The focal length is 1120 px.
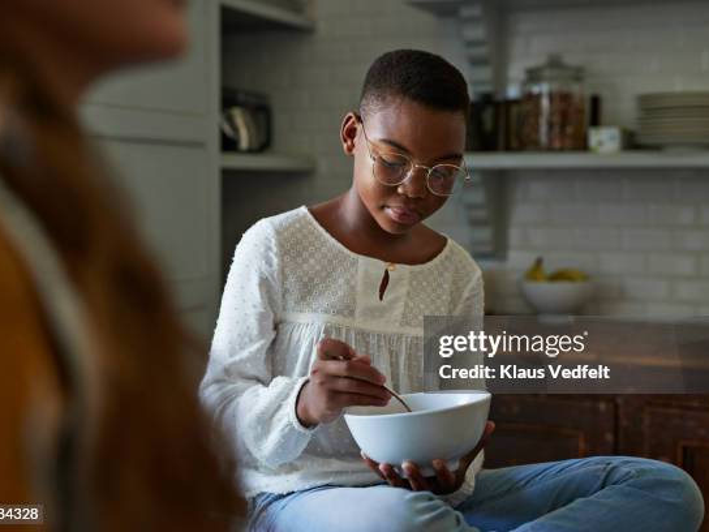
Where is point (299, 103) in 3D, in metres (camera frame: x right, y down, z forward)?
(-0.21, -0.61, 4.19)

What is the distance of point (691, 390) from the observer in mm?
3194

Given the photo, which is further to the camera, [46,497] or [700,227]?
[700,227]

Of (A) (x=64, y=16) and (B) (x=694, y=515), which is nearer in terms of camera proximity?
(A) (x=64, y=16)

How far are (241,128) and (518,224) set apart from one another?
102cm

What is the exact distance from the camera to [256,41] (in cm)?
423

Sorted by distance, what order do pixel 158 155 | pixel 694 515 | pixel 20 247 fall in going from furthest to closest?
pixel 158 155, pixel 694 515, pixel 20 247

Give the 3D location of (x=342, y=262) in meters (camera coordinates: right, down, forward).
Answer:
(-0.02, -0.01, 2.12)

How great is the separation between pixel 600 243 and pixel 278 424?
7.22 feet

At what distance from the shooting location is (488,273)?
392cm

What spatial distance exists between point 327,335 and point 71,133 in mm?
1324

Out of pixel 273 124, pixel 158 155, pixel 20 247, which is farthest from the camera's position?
pixel 273 124

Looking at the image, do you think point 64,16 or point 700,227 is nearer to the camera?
point 64,16

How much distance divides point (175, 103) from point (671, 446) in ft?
5.91

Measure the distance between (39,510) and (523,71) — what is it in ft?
10.8

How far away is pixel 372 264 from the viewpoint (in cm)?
214

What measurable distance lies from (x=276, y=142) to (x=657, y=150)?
1461mm

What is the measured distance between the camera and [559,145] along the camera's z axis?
3550 mm

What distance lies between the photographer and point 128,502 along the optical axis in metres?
0.73

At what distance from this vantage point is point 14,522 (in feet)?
2.37

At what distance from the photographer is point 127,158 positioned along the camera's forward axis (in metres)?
3.19

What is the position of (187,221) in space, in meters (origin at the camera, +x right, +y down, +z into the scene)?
(-0.53, -0.14, 3.51)

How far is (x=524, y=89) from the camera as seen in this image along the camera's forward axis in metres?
3.60
